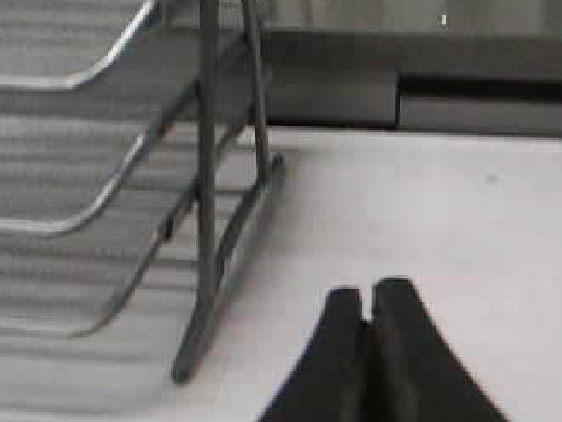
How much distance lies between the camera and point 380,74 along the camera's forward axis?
74.0cm

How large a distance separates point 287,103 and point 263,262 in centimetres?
24.6

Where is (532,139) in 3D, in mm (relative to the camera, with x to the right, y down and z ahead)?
(226, -64, 740)

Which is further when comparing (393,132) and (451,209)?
(393,132)

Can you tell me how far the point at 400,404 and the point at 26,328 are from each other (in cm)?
37.4

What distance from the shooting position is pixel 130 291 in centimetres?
43.1

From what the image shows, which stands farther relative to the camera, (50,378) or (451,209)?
(451,209)

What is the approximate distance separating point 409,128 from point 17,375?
1.380 ft

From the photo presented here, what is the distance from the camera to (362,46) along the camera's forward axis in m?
0.731

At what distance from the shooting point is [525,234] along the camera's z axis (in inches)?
23.13

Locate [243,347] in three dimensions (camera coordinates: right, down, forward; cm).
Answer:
(-2.0, 7.5, 48.6)

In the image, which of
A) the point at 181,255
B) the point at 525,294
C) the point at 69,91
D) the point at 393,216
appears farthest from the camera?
the point at 393,216

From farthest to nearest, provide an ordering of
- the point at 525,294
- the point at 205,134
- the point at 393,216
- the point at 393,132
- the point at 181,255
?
the point at 393,132 > the point at 393,216 > the point at 181,255 > the point at 525,294 > the point at 205,134

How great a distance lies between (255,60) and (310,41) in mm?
163

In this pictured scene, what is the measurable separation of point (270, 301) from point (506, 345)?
0.471ft

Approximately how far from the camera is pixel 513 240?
581 mm

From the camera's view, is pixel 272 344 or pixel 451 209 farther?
pixel 451 209

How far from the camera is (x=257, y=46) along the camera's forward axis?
1.902ft

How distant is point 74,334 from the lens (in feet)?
1.397

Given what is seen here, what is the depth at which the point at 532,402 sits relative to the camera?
1.419ft

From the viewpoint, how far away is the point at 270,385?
17.90 inches

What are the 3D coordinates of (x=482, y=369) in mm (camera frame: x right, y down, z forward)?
(109, 85, 457)

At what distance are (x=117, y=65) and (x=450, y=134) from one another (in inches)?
17.04
